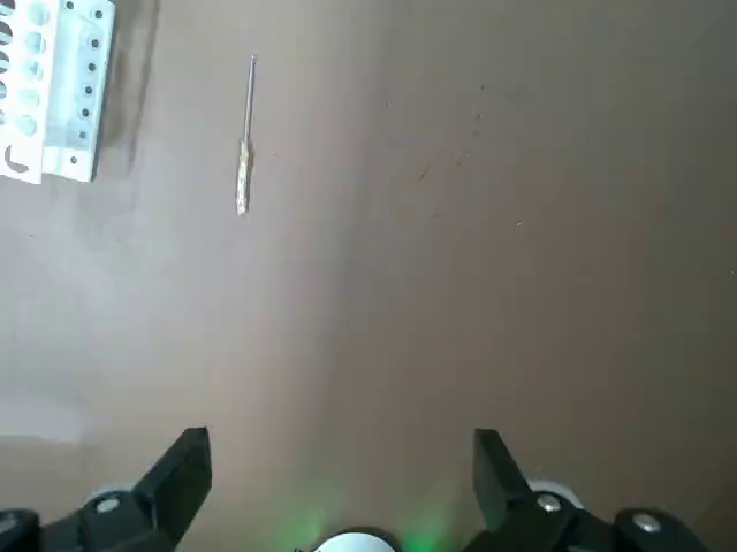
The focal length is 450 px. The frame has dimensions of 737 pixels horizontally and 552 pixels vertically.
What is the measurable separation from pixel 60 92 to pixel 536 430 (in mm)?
768

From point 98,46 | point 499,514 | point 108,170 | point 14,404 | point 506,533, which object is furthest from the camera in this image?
point 14,404

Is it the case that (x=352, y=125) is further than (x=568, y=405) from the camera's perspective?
No

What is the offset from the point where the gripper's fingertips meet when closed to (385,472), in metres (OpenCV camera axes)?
(0.032, 0.242, 0.522)

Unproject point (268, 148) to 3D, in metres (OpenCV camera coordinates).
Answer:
(-0.131, -0.167, 0.575)

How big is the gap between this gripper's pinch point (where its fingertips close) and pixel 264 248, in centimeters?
47.7

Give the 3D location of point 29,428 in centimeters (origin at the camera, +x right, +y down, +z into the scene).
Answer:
(-50.9, 22.5, 66.1)

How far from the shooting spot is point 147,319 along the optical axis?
24.59 inches

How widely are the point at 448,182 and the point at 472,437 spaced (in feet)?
1.237

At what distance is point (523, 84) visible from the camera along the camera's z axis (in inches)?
21.98

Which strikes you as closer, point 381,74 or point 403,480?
point 381,74

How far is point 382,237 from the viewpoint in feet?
1.969

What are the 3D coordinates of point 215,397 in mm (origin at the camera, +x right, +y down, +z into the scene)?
(-226, 175, 651)

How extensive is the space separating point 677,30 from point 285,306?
610 millimetres

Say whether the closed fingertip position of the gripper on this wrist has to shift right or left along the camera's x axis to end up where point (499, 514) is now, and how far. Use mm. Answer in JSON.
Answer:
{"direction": "right", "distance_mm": 41}

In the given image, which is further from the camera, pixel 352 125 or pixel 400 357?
pixel 400 357

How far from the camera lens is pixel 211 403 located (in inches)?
25.68

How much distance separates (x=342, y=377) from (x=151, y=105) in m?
0.443

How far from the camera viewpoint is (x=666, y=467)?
0.678 m

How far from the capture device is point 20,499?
2.252 ft

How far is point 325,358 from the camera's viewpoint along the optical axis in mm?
638

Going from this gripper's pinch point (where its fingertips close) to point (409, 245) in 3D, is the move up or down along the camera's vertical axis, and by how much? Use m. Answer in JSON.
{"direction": "up", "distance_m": 0.098}

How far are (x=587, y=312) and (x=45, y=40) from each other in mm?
735

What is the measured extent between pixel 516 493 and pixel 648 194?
610 millimetres

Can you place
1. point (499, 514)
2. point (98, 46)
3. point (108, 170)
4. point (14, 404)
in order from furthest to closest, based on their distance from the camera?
1. point (14, 404)
2. point (108, 170)
3. point (98, 46)
4. point (499, 514)

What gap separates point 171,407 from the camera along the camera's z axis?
25.75 inches

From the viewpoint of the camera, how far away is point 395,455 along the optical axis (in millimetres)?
671
